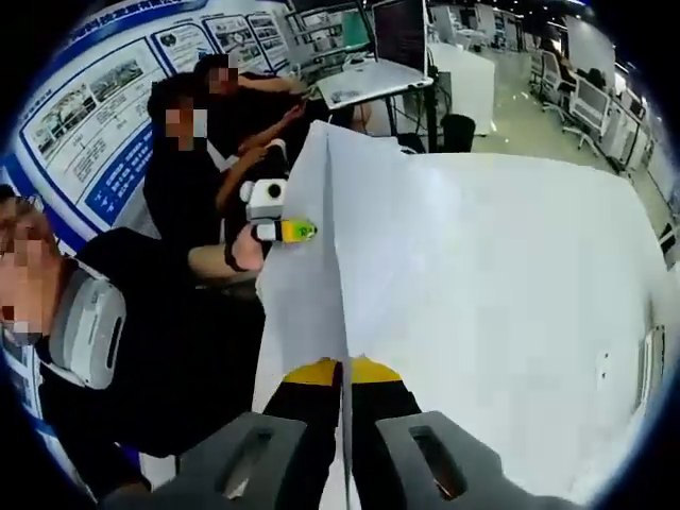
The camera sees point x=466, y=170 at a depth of 38.9 centimeters.
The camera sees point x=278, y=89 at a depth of 95.4 centimeters.
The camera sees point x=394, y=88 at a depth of 38.5 centimeters.
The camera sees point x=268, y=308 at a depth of 34.9 centimeters.
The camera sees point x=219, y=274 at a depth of 43.4 centimeters.
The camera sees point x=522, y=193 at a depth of 32.6 centimeters.
